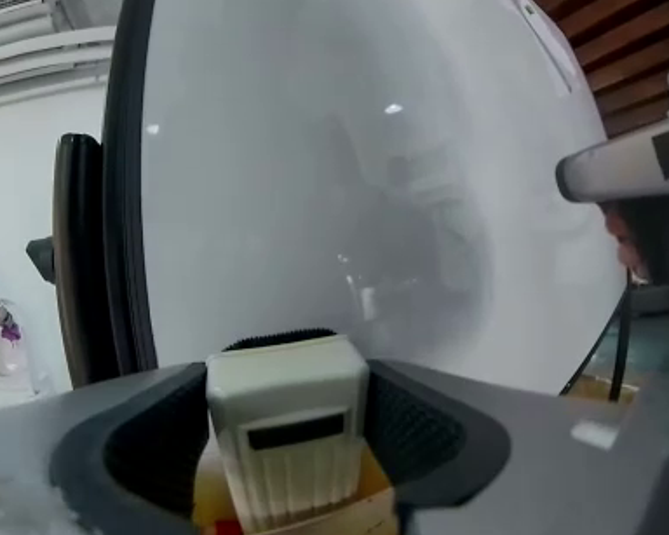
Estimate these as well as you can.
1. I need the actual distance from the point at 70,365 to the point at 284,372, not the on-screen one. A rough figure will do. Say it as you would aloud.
Nine centimetres.
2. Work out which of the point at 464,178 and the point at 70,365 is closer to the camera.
The point at 70,365.
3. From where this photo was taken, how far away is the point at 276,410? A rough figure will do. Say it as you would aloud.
Nine centimetres.
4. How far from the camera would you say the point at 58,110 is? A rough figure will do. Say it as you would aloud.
Ninety-nine centimetres.
